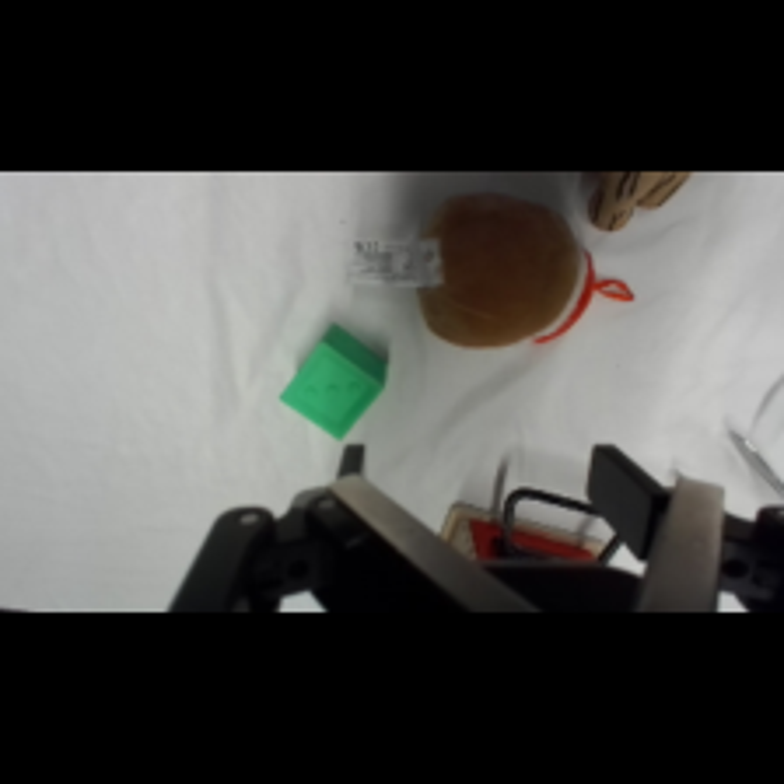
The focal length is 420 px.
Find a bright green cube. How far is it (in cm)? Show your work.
Position in the image: (341, 379)
Opposite edges: (312, 418), (365, 348)
Size in the image = √((365 - 312)² + (418 - 348)²) = 88 px
Real size ≈ 6.5 cm
Depth = focal length · real size / size in the image = 420 · 6.5 / 88 = 31.0 cm
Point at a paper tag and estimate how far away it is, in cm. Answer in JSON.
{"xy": [407, 264], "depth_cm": 25.0}
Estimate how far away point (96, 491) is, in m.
0.395
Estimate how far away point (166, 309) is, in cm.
33.5
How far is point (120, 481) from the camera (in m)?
0.391
